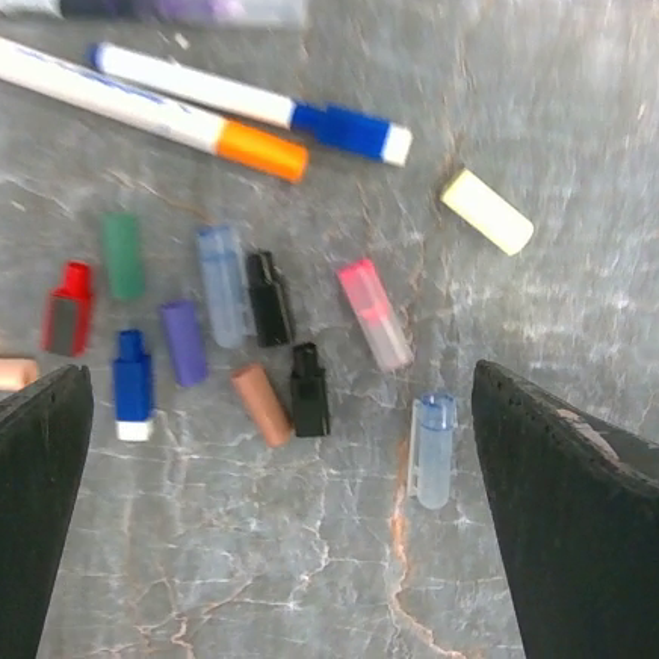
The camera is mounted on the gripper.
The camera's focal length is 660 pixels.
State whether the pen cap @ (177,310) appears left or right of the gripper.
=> Hmm, left.
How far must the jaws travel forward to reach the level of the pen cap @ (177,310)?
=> Estimated 65 mm.
